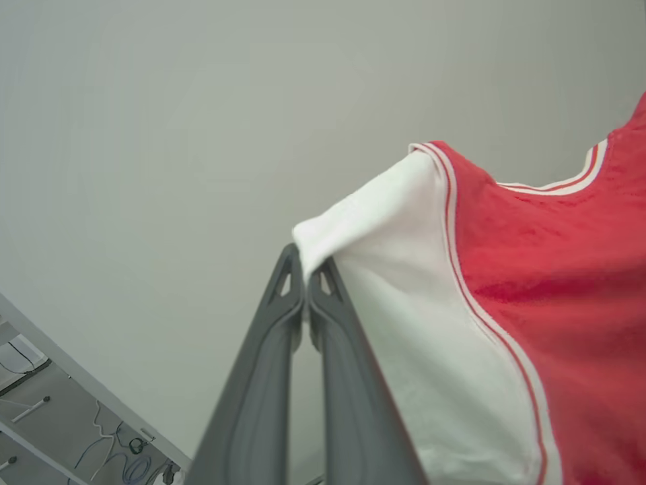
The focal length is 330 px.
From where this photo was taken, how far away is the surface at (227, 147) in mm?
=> 451 millimeters
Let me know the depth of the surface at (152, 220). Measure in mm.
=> 464 millimeters
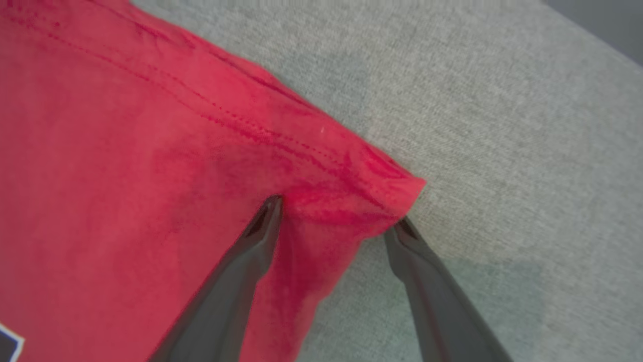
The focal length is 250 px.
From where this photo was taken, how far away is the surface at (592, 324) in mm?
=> 98 millimeters
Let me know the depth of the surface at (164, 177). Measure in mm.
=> 104 millimeters
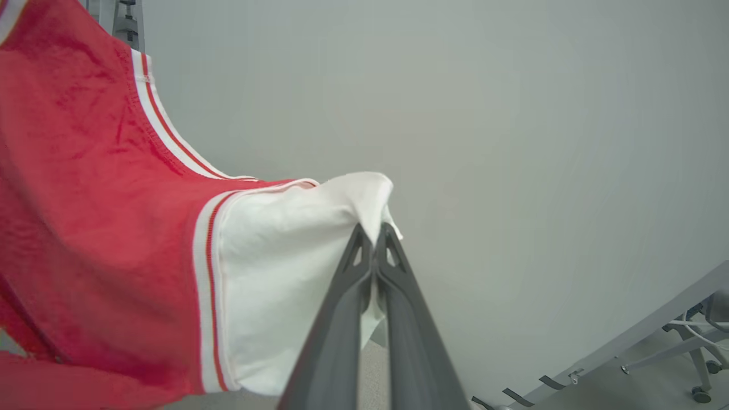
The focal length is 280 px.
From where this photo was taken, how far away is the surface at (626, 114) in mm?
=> 290 millimeters
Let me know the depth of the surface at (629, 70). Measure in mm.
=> 278 millimeters
